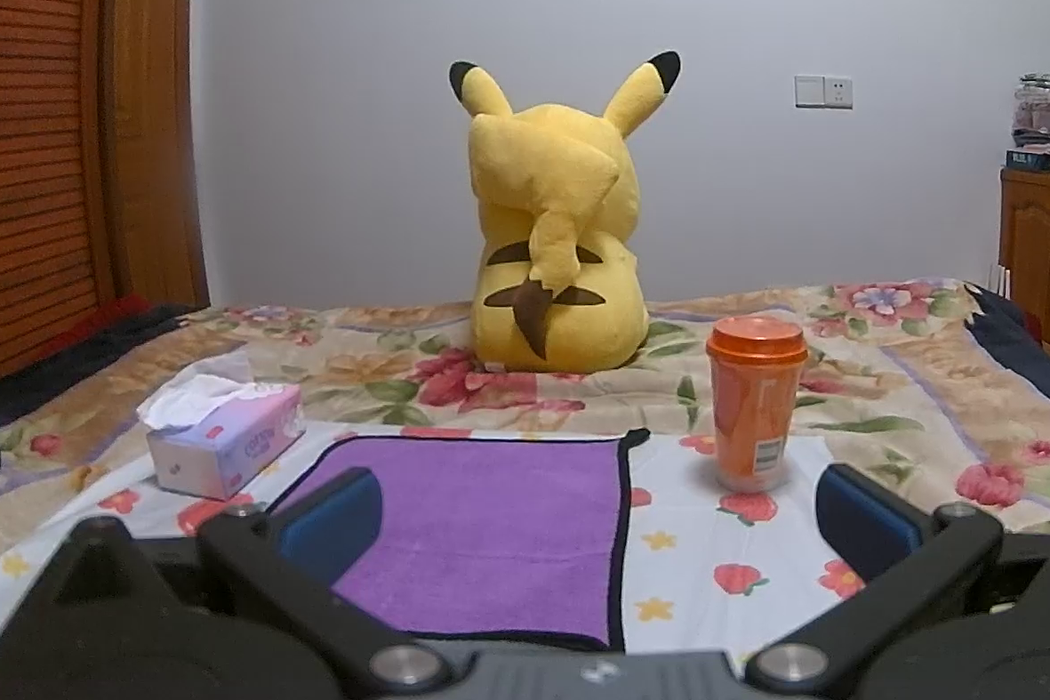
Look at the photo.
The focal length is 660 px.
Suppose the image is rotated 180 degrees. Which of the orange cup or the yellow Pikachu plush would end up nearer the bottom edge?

the yellow Pikachu plush

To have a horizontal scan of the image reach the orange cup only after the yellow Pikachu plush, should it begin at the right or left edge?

left

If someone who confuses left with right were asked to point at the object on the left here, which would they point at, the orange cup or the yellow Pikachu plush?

the orange cup

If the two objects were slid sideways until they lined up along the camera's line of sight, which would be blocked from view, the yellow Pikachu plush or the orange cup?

the yellow Pikachu plush

